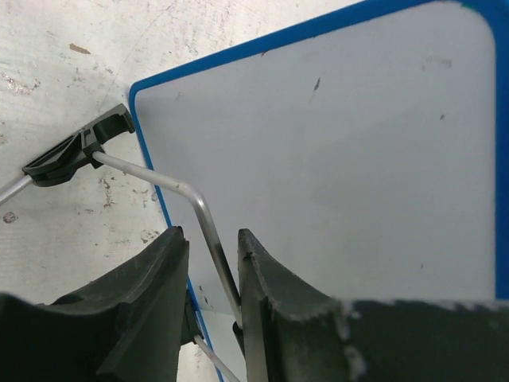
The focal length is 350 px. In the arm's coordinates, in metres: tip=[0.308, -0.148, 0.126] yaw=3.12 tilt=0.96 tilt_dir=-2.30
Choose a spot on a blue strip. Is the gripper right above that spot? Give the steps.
Blue strip: at (507, 268)
Spot straight below the gripper: (97, 192)
Error right in the picture ≈ 0.045 m
Error up in the picture ≈ 0.002 m
Picture right, in the arm's axes = (cos(yaw), sin(yaw)) = (cos(3.12), sin(3.12)) = (-1.000, 0.022)
Picture up, in the arm's axes = (-sin(yaw), cos(yaw)) = (-0.022, -1.000)
Move = error right · picture right + error up · picture up = 0.045 · (-1.000, 0.022) + 0.002 · (-0.022, -1.000) = (-0.045, -0.001) m
Goal = tip + move = (0.308, -0.148) + (-0.045, -0.001) = (0.263, -0.149) m
Distance to move = √((-0.045)² + (-0.001)²) = 0.045 m
Lined up (within 0.02 m)? 0.045 ≥ 0.02, so no
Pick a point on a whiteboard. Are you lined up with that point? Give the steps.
Whiteboard: at (339, 129)
Spot straight below the gripper: (97, 192)
Error right in the picture ≈ 0.036 m
Error up in the picture ≈ 0.046 m
Picture right, in the arm's axes = (cos(yaw), sin(yaw)) = (cos(3.12), sin(3.12)) = (-1.000, 0.022)
Picture up, in the arm's axes = (-sin(yaw), cos(yaw)) = (-0.022, -1.000)
Move = error right · picture right + error up · picture up = 0.036 · (-1.000, 0.022) + 0.046 · (-0.022, -1.000) = (-0.037, -0.045) m
Goal = tip + move = (0.308, -0.148) + (-0.037, -0.045) = (0.271, -0.193) m
Distance to move = √((-0.037)² + (-0.045)²) = 0.058 m
Lined up (within 0.02 m)? 0.058 ≥ 0.02, so no
